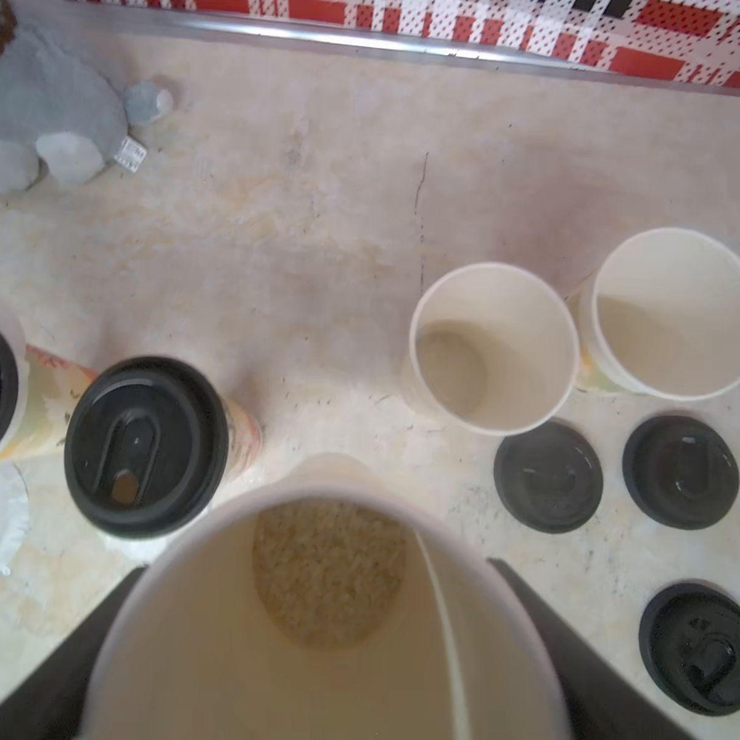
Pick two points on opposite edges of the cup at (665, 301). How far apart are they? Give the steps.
Actual span ≈ 8.8 cm
Endpoints: (657, 229), (678, 401)
Span in the image = √((678 - 657)² + (401 - 229)²) = 173 px
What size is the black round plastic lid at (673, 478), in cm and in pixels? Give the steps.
Actual span ≈ 8.7 cm
Endpoints: (642, 510), (718, 434)
Span in the image = √((718 - 642)² + (510 - 434)²) = 107 px
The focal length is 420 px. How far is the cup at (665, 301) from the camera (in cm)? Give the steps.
Distance from the camera = focal length · actual span / span in the image = 420 · 8.8 / 173 = 21.4 cm
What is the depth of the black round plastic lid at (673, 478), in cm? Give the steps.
Distance from the camera = focal length · actual span / span in the image = 420 · 8.7 / 107 = 34.1 cm
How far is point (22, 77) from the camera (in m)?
0.350
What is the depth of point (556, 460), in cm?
35.7
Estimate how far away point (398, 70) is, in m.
0.447
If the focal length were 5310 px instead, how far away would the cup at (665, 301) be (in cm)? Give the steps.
Distance from the camera = focal length · actual span / span in the image = 5310 · 8.8 / 173 = 270.1 cm
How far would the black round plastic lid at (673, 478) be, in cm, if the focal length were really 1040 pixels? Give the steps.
Distance from the camera = focal length · actual span / span in the image = 1040 · 8.7 / 107 = 84.6 cm
